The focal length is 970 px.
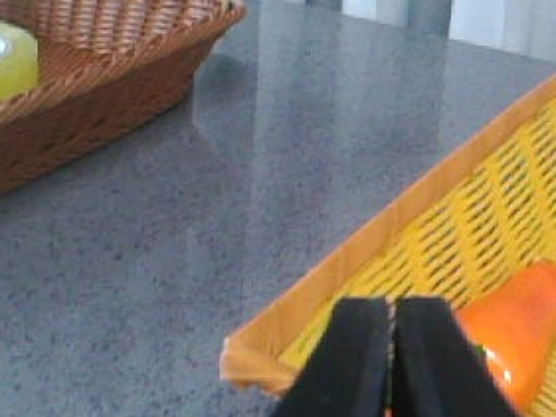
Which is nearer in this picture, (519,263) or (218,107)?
(519,263)

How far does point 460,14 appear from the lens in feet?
2.644

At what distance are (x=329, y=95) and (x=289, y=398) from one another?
594 millimetres

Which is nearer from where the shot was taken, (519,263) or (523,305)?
(523,305)

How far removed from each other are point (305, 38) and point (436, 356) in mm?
701

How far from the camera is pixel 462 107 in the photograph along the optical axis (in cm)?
66.7

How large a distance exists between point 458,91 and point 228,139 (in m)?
0.184

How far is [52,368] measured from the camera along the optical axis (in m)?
0.420

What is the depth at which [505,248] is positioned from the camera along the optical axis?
454 mm

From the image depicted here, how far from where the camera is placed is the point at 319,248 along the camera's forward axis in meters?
0.505

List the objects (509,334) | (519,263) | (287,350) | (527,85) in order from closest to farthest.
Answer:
(287,350), (509,334), (519,263), (527,85)

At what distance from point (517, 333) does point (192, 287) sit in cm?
16.6

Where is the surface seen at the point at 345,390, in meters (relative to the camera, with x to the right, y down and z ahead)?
(0.006, 0.016, 0.090)

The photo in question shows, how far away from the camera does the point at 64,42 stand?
28.26 inches

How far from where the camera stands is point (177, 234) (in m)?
0.512

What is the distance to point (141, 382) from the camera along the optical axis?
414 millimetres

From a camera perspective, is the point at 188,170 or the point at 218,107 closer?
the point at 188,170

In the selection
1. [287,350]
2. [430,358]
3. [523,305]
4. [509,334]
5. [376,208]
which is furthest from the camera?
[376,208]

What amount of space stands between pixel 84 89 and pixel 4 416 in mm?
186

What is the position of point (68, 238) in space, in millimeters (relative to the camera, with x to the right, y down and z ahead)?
(-104, 14, 507)

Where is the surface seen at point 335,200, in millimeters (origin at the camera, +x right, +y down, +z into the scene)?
(32, -4, 548)

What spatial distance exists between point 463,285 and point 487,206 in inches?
1.78

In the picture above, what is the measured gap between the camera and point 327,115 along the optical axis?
25.58 inches
